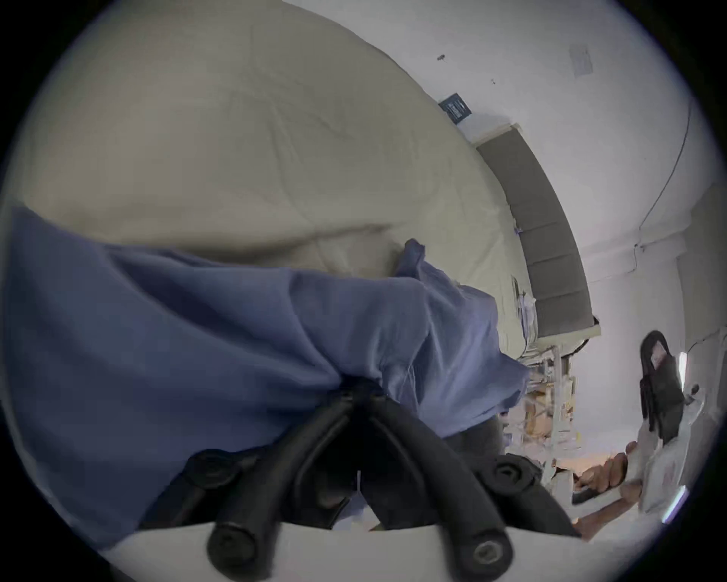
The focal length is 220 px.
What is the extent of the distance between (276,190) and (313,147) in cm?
6.0

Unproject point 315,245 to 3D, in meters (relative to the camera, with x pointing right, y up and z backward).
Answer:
(-0.031, 0.030, -0.133)

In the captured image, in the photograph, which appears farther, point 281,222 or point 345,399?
point 281,222

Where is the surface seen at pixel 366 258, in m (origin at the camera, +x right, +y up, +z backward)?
(0.002, 0.026, -0.162)

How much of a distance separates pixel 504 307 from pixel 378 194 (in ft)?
1.489

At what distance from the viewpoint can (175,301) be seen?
0.069 m

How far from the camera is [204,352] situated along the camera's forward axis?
2.87 inches

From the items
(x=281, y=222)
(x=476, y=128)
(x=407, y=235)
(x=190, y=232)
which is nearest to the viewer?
(x=190, y=232)

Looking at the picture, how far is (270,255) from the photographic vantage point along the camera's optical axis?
0.361 ft

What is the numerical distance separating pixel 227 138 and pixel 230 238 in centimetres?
7.1

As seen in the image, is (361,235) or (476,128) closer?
(361,235)

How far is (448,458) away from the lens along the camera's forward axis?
0.049m

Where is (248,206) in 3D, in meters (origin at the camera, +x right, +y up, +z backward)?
(-0.064, 0.047, -0.103)

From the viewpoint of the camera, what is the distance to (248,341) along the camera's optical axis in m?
0.087

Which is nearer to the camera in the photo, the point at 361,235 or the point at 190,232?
the point at 190,232

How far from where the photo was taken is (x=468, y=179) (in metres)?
0.482

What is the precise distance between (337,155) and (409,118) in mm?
276

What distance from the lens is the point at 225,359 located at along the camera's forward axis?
7.8cm

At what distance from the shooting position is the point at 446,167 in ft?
1.200

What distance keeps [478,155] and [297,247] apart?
1.165 meters

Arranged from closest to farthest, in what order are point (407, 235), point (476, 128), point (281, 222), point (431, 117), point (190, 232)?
point (190, 232) < point (281, 222) < point (407, 235) < point (431, 117) < point (476, 128)

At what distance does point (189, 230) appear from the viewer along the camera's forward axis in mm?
80

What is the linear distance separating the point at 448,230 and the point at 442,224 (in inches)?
0.68
